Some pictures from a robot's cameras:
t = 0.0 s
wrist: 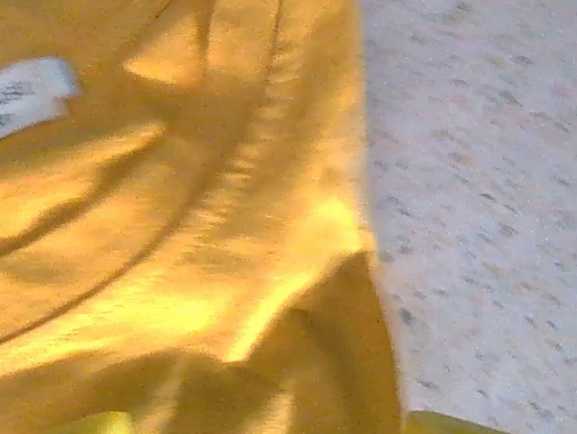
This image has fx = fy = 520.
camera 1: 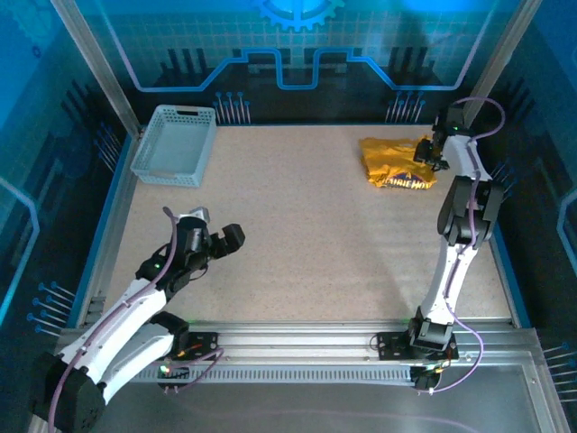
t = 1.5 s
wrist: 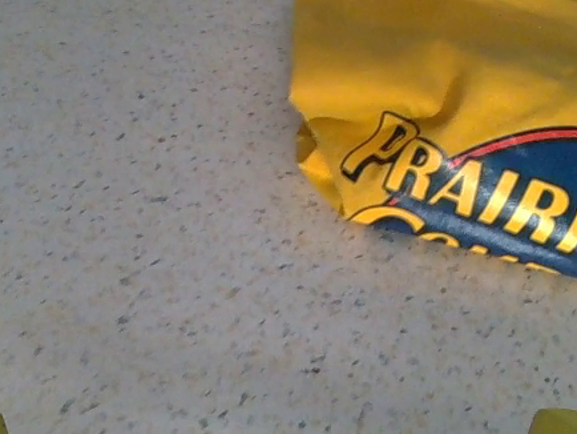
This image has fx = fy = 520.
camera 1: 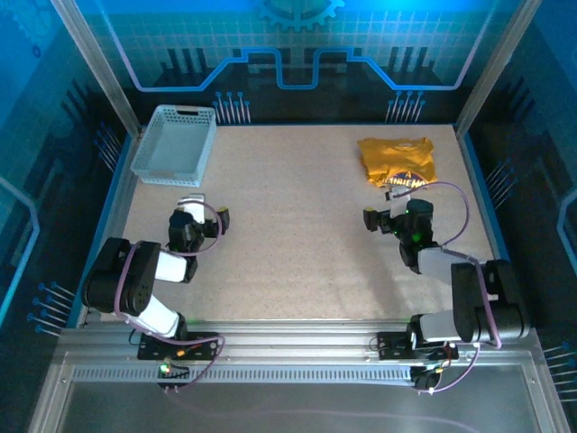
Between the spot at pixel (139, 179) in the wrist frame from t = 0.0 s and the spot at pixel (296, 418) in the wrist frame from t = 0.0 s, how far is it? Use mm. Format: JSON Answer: {"answer_mm": 91}
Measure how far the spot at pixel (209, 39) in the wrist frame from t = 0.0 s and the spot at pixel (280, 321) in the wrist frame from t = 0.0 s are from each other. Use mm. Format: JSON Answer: {"answer_mm": 94}
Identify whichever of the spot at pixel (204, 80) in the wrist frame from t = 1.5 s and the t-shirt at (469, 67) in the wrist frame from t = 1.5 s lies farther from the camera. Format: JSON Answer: {"answer": "spot at pixel (204, 80) in the wrist frame from t = 1.5 s"}
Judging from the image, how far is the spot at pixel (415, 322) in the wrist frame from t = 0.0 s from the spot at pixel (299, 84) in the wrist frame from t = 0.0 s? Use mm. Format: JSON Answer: {"answer_mm": 84}
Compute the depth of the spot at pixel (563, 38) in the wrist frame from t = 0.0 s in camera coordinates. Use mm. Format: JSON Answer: {"answer_mm": 175}
